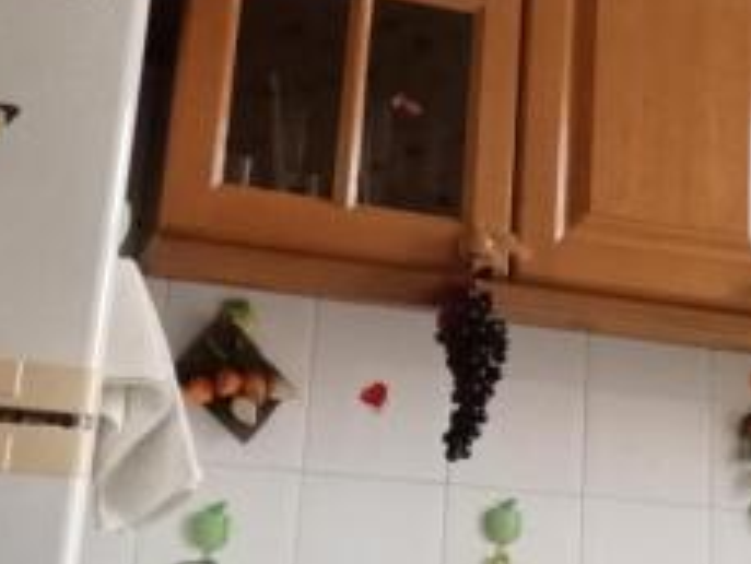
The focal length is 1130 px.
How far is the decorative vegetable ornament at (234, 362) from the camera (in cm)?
139.5
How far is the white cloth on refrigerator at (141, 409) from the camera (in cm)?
107.8
